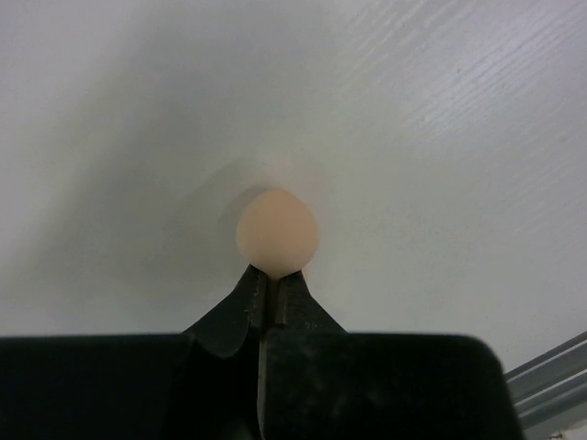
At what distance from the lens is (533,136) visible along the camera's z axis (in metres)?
0.146

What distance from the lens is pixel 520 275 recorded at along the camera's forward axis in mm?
181

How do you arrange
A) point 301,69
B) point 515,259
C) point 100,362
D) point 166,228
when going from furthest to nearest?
1. point 515,259
2. point 166,228
3. point 301,69
4. point 100,362

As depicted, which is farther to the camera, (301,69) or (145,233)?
(145,233)

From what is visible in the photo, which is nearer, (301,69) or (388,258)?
(301,69)

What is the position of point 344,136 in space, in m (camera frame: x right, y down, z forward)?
(0.019, -0.032, 0.142)

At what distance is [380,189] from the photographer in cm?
15.4

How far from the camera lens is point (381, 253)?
0.555 feet

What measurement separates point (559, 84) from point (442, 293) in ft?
0.331

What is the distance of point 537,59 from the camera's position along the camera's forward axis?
132 mm

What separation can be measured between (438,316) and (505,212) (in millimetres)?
63

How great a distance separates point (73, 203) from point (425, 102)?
141mm

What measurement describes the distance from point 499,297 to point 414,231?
66mm

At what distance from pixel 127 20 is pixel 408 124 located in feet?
0.334

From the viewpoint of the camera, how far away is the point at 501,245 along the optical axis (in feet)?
0.562

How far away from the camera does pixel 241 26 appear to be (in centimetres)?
12.1

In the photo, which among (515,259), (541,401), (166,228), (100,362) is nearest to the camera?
(100,362)

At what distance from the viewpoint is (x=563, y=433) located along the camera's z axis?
0.819ft

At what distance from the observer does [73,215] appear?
15.0cm

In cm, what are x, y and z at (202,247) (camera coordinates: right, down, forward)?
(-3.9, 1.2, 16.2)

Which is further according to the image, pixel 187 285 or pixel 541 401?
pixel 541 401

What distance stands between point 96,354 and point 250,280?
3.48 inches

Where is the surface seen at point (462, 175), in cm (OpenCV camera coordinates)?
(6.9, -1.8, 15.2)
